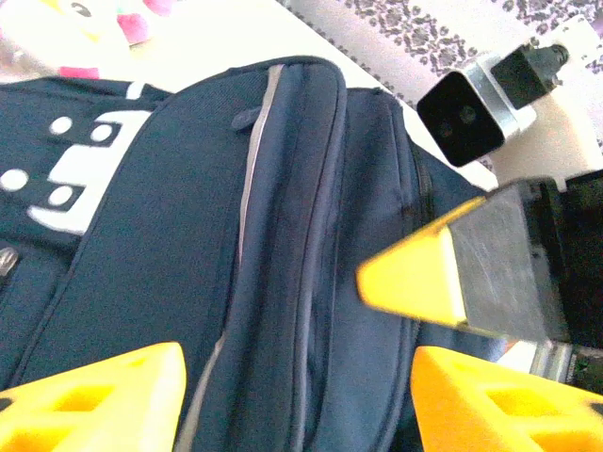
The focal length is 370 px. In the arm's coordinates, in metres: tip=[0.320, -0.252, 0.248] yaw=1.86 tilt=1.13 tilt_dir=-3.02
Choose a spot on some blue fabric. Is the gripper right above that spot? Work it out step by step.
Blue fabric: at (283, 282)
Going straight down, the gripper lands at: (248, 406)
Error right in the picture: about 0.004 m
Error up in the picture: about 0.039 m
Picture right, in the arm's axes = (cos(yaw), sin(yaw)) = (cos(1.86), sin(1.86)) = (-0.285, 0.958)
Picture up, in the arm's axes = (-sin(yaw), cos(yaw)) = (-0.958, -0.285)
Move = error right * picture right + error up * picture up = 0.004 * (-0.285, 0.958) + 0.039 * (-0.958, -0.285) = (-0.039, -0.007) m
Goal = tip + move = (0.320, -0.252) + (-0.039, -0.007) = (0.281, -0.259) m
Distance to move = sqrt((-0.039)^2 + (-0.007)^2) = 0.040 m
Lined up (within 0.02 m)? 0.040 >= 0.02, so no
